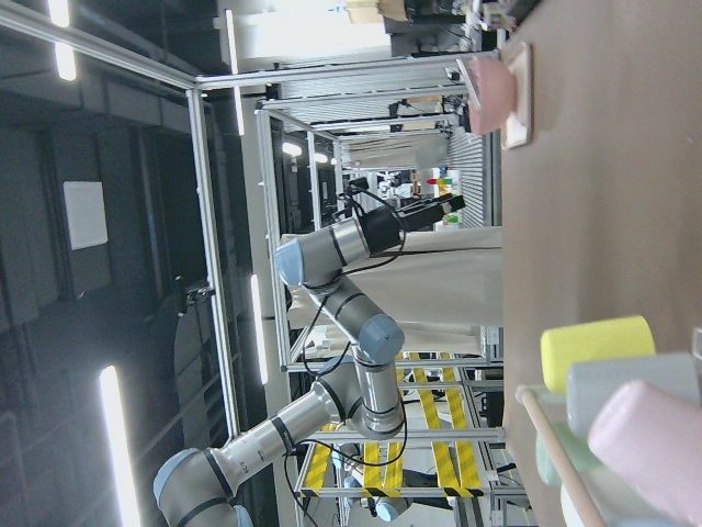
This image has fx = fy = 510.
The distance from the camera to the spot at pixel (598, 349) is 42.6 cm.
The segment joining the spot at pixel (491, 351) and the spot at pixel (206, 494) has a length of 154.8 cm.
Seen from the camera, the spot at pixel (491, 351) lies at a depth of 224.8 cm.
